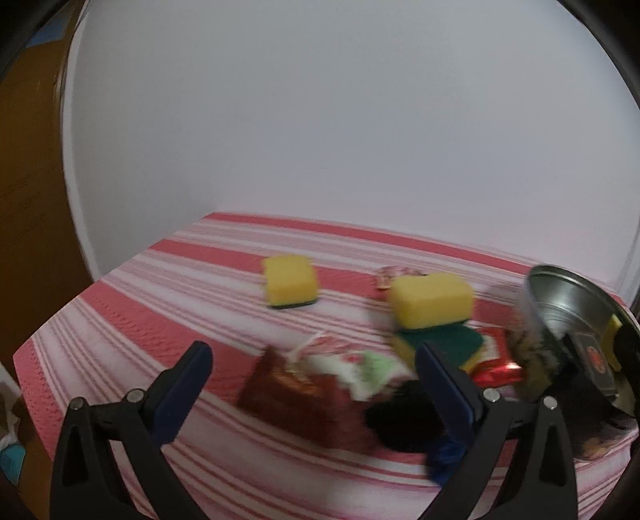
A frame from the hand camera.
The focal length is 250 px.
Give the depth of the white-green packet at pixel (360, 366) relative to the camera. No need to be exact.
19 cm
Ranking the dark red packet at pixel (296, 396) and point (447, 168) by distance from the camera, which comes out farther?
point (447, 168)
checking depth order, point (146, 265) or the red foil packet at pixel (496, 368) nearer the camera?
the red foil packet at pixel (496, 368)
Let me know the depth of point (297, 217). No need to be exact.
54 cm
